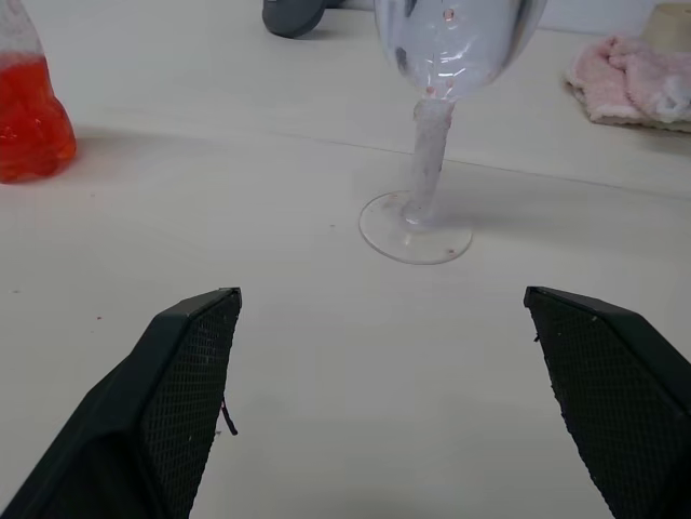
[request] Next: depth of the spot at pixel (608, 133) minus depth of the spot at pixel (164, 393). No need to be exact. Write numbers in words.
[reply] thirty-six centimetres
[request] Estimate how far the spot at pixel (550, 332) lies from the spot at pixel (608, 133) in the physical scene. No need to be exact. Write numbers in words.
[reply] forty-two centimetres
[request] The spot at pixel (550, 332) — depth? No need to be exact. Write numbers in words.
[reply] nine centimetres
[request] I need to know if the spot at pixel (344, 236) is closer than 70 centimetres to the camera. Answer yes or no.
[reply] yes
[request] What distance is there between the spot at pixel (217, 386) and the spot at pixel (164, 393)? No need to be exact. Write numbers in words.
[reply] two centimetres
[request] The spot at pixel (172, 456) — depth? No need to be exact. Write numbers in words.
[reply] seven centimetres
[request] Work out which of the spot at pixel (217, 386) and the spot at pixel (54, 133) is closer to the camera.
[reply] the spot at pixel (217, 386)
